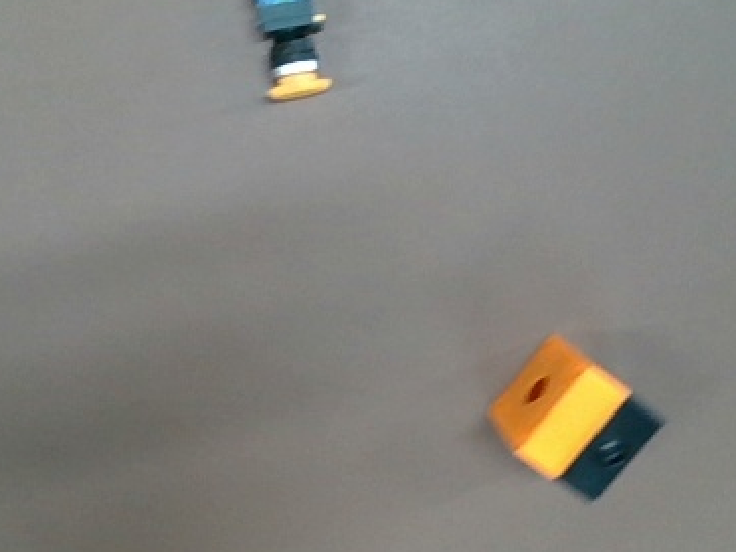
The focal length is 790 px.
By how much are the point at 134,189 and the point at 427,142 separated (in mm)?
194

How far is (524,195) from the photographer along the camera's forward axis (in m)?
0.535

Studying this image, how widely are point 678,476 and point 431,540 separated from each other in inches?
7.46

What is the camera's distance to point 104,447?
0.542 metres

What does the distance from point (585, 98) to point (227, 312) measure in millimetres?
274

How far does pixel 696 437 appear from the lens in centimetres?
58.2

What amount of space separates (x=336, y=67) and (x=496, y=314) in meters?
0.197

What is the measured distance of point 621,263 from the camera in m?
0.550

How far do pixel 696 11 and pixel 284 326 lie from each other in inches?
13.14

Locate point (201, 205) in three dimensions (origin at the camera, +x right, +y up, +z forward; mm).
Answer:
(-111, 46, 515)

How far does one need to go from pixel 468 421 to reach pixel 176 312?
0.221 m

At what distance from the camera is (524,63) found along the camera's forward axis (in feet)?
1.696

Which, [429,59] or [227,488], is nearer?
[429,59]

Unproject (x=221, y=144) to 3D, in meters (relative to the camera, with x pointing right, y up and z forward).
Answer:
(-0.096, 0.085, 0.509)

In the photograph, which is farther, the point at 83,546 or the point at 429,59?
the point at 83,546

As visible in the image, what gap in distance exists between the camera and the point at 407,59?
51.0 cm

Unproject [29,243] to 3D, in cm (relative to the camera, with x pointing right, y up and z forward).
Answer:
(-22.6, 2.2, 50.9)

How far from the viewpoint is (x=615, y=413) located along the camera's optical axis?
493 mm

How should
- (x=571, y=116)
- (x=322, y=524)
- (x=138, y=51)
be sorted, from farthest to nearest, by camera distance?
1. (x=322, y=524)
2. (x=571, y=116)
3. (x=138, y=51)

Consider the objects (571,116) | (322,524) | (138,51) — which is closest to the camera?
(138,51)

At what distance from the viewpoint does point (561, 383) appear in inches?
19.80

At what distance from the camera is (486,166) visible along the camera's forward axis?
0.528 m
